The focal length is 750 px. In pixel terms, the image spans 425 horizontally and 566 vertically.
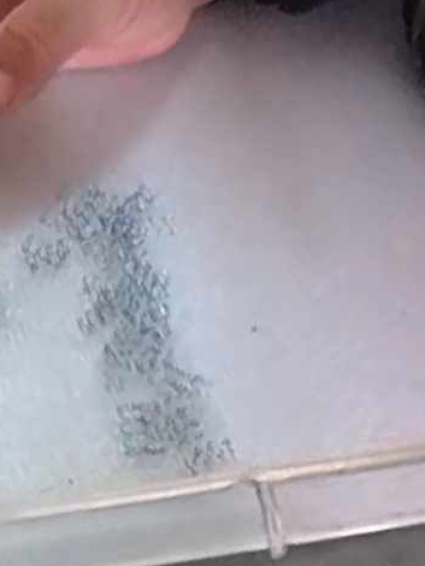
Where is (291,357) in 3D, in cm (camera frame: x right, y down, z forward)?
(2.5, 2.4, 25.1)

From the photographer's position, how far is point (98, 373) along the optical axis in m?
0.244

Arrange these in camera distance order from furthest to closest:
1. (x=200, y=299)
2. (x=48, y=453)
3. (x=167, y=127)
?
1. (x=167, y=127)
2. (x=200, y=299)
3. (x=48, y=453)

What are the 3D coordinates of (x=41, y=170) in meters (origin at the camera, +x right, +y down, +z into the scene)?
(-0.065, -0.043, 0.282)

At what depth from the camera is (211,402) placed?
24.3 centimetres

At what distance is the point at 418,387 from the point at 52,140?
157mm

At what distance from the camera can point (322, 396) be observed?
9.65 inches

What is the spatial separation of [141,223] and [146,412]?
0.226 ft

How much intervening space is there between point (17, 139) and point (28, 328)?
7.9 cm

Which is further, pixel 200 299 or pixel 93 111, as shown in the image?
pixel 93 111

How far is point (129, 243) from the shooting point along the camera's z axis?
0.265m

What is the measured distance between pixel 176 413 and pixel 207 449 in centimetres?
1.5

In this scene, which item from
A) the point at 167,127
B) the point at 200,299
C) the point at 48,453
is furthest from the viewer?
the point at 167,127

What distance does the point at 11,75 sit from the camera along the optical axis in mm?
231

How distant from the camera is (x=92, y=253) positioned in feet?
0.859

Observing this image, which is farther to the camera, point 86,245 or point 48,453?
point 86,245

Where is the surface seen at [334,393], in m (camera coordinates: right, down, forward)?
(0.037, 0.034, 0.246)

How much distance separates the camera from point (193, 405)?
0.242m

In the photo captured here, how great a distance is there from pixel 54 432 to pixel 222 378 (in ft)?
0.184

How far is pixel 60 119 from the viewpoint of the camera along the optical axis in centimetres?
29.0

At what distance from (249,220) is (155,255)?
36 mm

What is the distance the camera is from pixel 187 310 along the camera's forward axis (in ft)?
0.839
